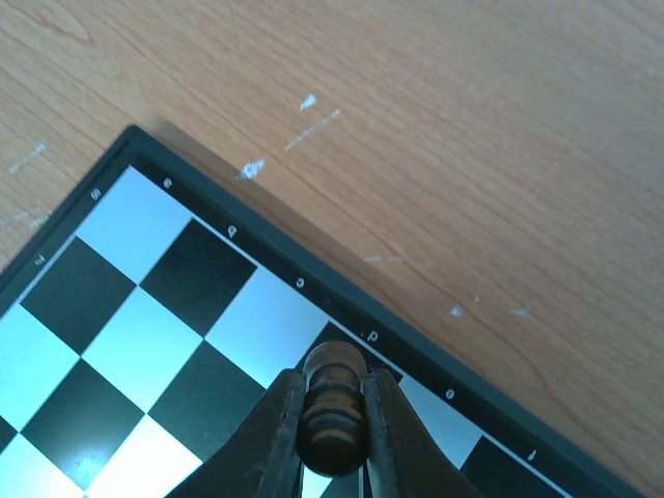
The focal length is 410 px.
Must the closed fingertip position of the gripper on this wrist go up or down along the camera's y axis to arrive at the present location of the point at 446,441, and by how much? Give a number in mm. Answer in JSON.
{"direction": "down", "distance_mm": 30}

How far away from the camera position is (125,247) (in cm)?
14.9

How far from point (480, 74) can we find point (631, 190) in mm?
78

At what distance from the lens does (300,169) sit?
16.9cm

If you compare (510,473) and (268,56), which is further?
(268,56)

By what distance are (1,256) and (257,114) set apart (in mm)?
122

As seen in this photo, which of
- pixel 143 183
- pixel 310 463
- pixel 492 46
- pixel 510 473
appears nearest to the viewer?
pixel 310 463

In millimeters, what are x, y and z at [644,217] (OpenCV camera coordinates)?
(125, -12, 161)

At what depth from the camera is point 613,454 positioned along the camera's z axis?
0.15m

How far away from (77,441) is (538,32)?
0.24 m

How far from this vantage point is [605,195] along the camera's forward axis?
6.41 inches

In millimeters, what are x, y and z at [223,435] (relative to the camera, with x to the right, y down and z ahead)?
(-37, 63, 136)

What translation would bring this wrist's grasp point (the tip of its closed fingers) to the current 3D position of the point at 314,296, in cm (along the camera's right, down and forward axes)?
(-0.7, -1.7, 4.8)

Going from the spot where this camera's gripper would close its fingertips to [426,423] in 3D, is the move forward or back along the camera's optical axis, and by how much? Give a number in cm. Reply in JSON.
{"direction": "forward", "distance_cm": 3.9}

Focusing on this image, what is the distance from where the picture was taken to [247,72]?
0.582 ft

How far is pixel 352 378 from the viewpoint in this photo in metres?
0.08

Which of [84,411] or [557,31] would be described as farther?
[557,31]

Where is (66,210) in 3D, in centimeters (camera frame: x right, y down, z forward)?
(-10.0, -1.4, 15.2)

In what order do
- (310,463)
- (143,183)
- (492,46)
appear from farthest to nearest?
1. (492,46)
2. (143,183)
3. (310,463)

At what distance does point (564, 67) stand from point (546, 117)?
0.03m

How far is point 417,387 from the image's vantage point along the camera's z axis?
137 millimetres

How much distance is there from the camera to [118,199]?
5.99 inches

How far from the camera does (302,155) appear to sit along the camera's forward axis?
17.0 centimetres

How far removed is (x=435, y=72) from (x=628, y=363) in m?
0.14

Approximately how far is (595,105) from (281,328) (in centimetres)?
15.8

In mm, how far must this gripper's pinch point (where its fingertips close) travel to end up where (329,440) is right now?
34

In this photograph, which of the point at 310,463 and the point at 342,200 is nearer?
the point at 310,463
